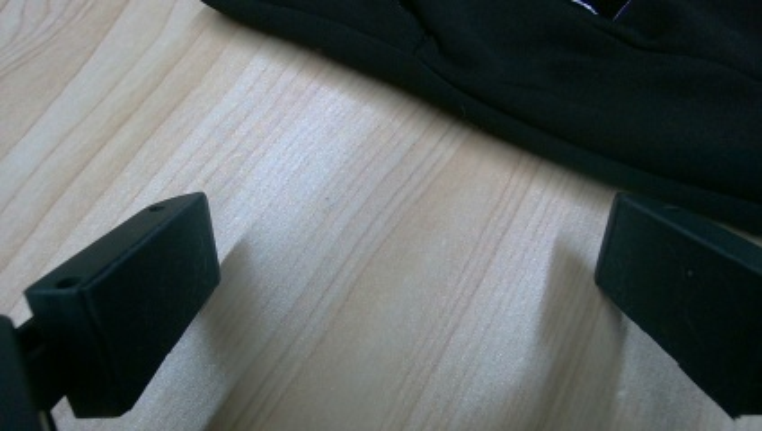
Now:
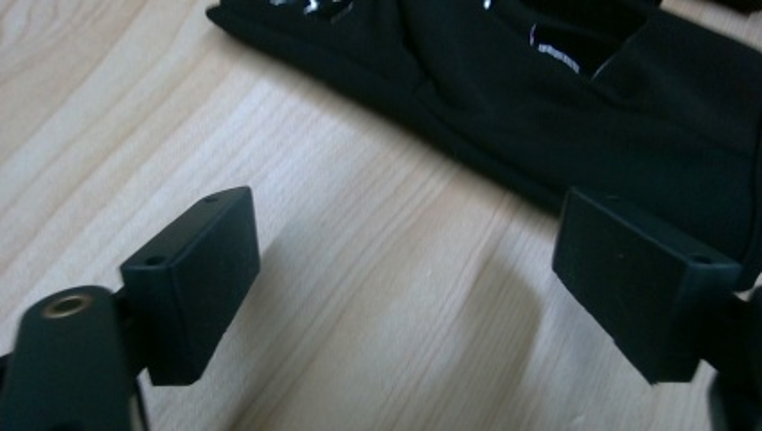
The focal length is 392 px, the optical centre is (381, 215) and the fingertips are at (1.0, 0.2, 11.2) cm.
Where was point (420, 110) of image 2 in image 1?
[424, 71]
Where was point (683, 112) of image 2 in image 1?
[722, 48]
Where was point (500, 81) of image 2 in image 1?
[510, 33]
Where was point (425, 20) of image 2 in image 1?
out of view
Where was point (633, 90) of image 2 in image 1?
[659, 30]
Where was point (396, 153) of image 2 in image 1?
[401, 119]
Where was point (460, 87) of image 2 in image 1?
[467, 41]
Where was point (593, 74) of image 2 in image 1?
[614, 16]
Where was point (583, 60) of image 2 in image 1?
[599, 4]
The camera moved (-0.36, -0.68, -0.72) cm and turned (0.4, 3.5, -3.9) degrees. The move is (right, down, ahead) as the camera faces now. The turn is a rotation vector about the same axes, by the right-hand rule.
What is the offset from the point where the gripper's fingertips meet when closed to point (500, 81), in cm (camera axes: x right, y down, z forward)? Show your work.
Match in image 1: (510, 33)
Lens distortion: small
Without the rotation = (510, 33) rotated by (-0.4, -3.5, 3.9) degrees = (495, 48)
Parallax in y = 48 - 81 = -33 px
Pixels from centre = 48 - 215 = -167 px
Depth = (focal length · move down - pixels from centre · move ahead) / parallax = (392 · (-0.68) - (-167) · (-0.72)) / (-33) = (-266.56 - 120.24) / (-33) = -386.8 / (-33) = 11.7 cm
Right of the camera = (x - centre x) · depth / focal length = (500 - 381) · 11.7 / 392 = 3.6 cm
Down from the camera = (y - centre y) · depth / focal length = (81 - 215) · 11.7 / 392 = -4.0 cm
Offset = (right, down, depth) - fingertips = (3.6, -4.0, 11.7) - (1.0, 0.2, 11.2) = (2.6, -4.2, 0.5) cm
Between the fingers? no
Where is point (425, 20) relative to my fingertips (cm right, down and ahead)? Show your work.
Match in image 1: out of view, so can't triangulate
Depth ≈ 12.4 cm
Right of the camera = (x - centre x) · depth / focal length = (425 - 381) · 12.4 / 392 = 1.4 cm
Down from the camera = (y - centre y) · depth / focal length = (20 - 215) · 12.4 / 392 = -6.2 cm
Offset = (right, down, depth) - fingertips = (1.4, -6.2, 12.4) - (1.0, 0.2, 11.2) = (0.4, -6.4, 1.2) cm
Between the fingers? no
